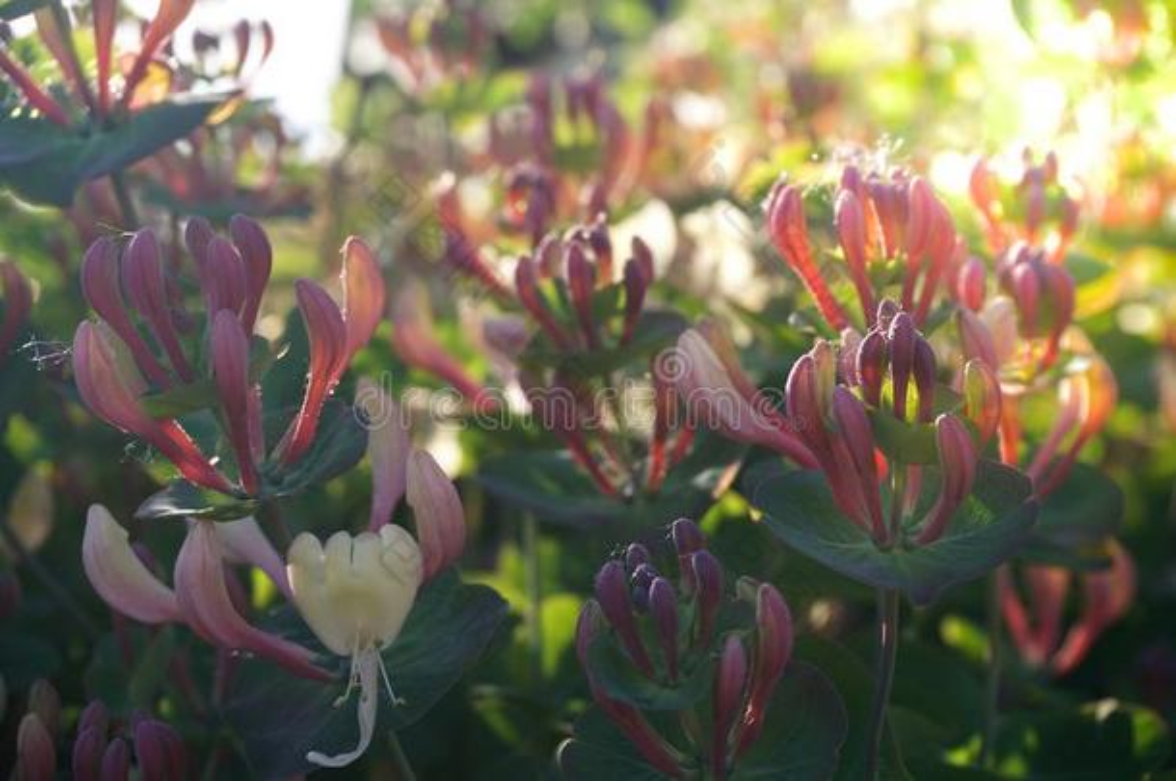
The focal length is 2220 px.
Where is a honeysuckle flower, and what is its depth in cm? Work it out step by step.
Location: (220, 350)
Opposite edges: (74, 346), (371, 334)
Apparent size = sqrt((371 - 74)^2 + (346 - 334)^2) = 297 px
Physical size ≈ 4.9 cm
Distance = focal length * physical size / apparent size = 2220 * 4.9 / 297 = 36.6 cm
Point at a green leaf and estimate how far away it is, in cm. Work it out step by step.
Location: (905, 562)
Opposite edges: (768, 525), (1028, 533)
Apparent size = sqrt((1028 - 768)^2 + (533 - 525)^2) = 260 px
Physical size ≈ 4.5 cm
Distance = focal length * physical size / apparent size = 2220 * 4.5 / 260 = 38.4 cm
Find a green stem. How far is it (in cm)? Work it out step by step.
Location: (993, 673)
Opposite edges: (986, 766), (995, 573)
Apparent size = sqrt((995 - 986)^2 + (766 - 573)^2) = 193 px
Physical size ≈ 3.9 cm
Distance = focal length * physical size / apparent size = 2220 * 3.9 / 193 = 44.9 cm
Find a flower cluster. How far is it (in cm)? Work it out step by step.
Location: (307, 575)
Opposite edges: (118, 610), (461, 537)
Apparent size = sqrt((461 - 118)^2 + (610 - 537)^2) = 351 px
Physical size ≈ 5.8 cm
Distance = focal length * physical size / apparent size = 2220 * 5.8 / 351 = 36.7 cm
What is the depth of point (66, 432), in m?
0.53
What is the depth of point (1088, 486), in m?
0.47
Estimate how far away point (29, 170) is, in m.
0.42
